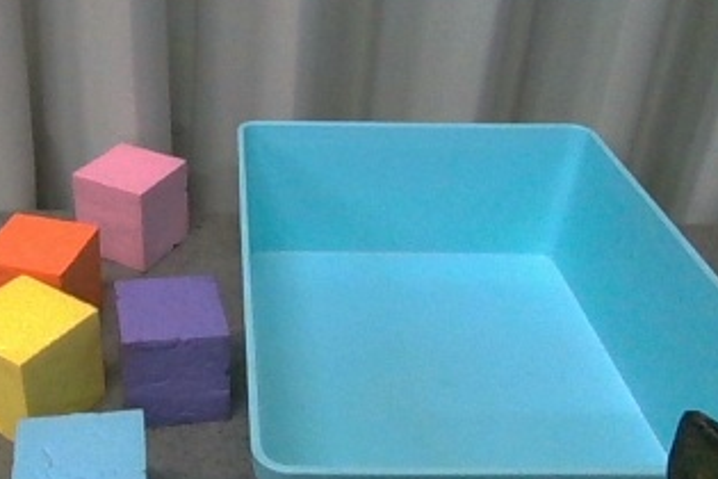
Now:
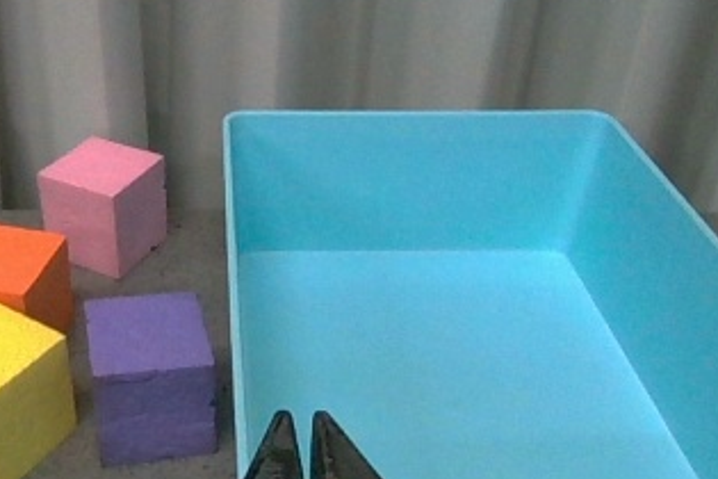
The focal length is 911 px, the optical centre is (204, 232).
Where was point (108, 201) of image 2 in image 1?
[135, 199]
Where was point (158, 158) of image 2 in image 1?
[181, 162]
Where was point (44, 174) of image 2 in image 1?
[78, 174]
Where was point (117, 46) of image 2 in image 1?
[146, 61]
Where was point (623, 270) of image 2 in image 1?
[602, 267]
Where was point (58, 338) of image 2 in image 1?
[91, 311]
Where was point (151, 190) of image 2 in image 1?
[175, 191]
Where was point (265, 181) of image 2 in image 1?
[278, 184]
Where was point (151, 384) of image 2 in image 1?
[173, 352]
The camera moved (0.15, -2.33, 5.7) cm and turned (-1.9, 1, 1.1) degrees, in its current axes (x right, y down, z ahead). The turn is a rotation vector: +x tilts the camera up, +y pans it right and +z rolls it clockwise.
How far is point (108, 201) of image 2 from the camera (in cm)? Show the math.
Match in image 1: (135, 199)
Lens distortion: small
With the camera's turn undone = (135, 199) rotated by (1.9, -1, -1.1) degrees = (118, 170)
Disparity in y = 170 - 201 = -31 px
Pixels from centre = 170 - 232 = -62 px
Depth = (focal length · move down - pixels from centre · move ahead) / disparity = (911 · (-2.33) - (-62) · 5.7) / (-31) = (-2122.63 - (-353.4)) / (-31) = -1769.23 / (-31) = 57.1 cm
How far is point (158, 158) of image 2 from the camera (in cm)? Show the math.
Match in image 1: (181, 162)
Lens distortion: small
With the camera's turn undone = (181, 162) rotated by (1.9, -1, -1.1) degrees = (163, 132)
Disparity in y = 132 - 158 = -26 px
Pixels from centre = 132 - 232 = -100 px
Depth = (focal length · move down - pixels from centre · move ahead) / disparity = (911 · (-2.33) - (-100) · 5.7) / (-26) = (-2122.63 - (-570)) / (-26) = -1552.63 / (-26) = 59.7 cm
